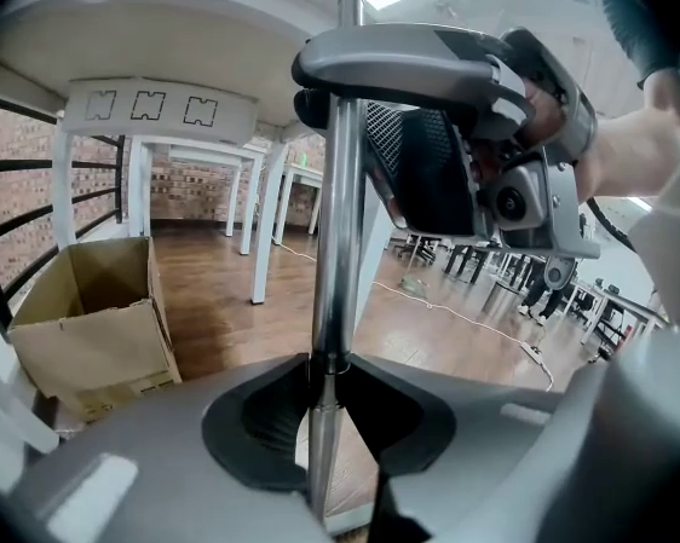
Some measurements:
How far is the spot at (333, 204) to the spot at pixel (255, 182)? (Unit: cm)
The distance separating the spot at (333, 204) and the spot at pixel (255, 182) is roughly 121.2 centimetres.
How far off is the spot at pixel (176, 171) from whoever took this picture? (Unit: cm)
The distance between the lens and the spot at pixel (176, 171) is 111.9 centimetres.
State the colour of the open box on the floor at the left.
Light brown
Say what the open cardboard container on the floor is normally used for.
It is used for storing or carrying things.
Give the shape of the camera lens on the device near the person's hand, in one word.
Round
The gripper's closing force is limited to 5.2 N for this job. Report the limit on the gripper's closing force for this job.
5.2 N
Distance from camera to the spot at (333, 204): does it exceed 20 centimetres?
no
